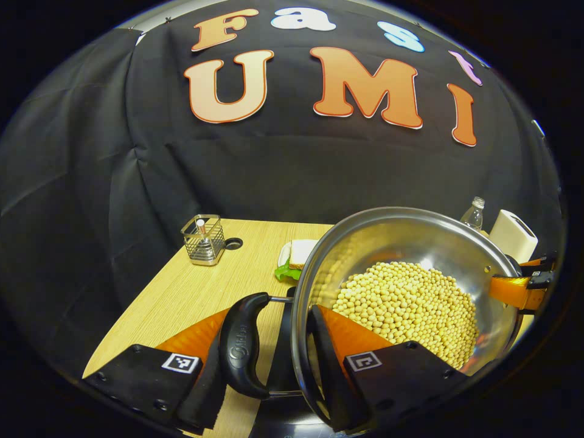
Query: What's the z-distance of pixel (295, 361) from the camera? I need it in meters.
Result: It's about 0.081m away.
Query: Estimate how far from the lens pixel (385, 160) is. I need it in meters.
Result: 0.532m or so.
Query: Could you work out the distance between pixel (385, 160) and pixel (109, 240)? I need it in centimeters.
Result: Around 95.0cm.
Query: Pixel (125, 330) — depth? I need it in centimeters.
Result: 21.2cm from the camera.
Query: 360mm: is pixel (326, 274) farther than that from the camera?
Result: no
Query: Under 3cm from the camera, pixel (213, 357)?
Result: no
